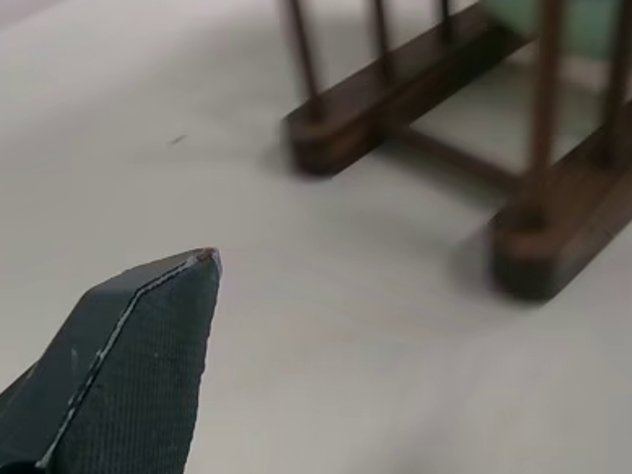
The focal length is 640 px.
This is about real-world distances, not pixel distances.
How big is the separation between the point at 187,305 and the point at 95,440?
2.9 centimetres

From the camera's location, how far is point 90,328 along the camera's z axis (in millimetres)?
73

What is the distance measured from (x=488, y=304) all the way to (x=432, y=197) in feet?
0.170

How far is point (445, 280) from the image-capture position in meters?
0.192

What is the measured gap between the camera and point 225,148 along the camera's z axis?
0.864 feet

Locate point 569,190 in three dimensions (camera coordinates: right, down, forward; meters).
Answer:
(0.076, -0.014, 0.185)

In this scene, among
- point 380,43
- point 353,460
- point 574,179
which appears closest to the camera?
point 353,460

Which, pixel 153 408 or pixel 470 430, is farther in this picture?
pixel 470 430

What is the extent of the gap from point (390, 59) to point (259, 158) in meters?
0.065

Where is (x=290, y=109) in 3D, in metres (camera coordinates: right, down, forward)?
(-0.011, -0.055, 0.279)

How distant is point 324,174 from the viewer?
23.9 centimetres

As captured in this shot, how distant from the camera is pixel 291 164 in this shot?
249mm

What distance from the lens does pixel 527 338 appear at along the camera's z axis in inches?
6.73

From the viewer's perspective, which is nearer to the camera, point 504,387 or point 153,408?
point 153,408

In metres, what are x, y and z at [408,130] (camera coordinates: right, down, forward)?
(0.034, -0.039, 0.234)

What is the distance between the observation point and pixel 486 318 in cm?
17.8

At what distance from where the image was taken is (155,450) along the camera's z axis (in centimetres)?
7.8

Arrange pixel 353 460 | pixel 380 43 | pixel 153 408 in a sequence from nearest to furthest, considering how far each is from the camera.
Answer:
pixel 153 408 → pixel 353 460 → pixel 380 43

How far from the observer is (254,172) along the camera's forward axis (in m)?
0.248

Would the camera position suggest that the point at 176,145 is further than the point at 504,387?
Yes

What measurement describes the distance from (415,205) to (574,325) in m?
0.070
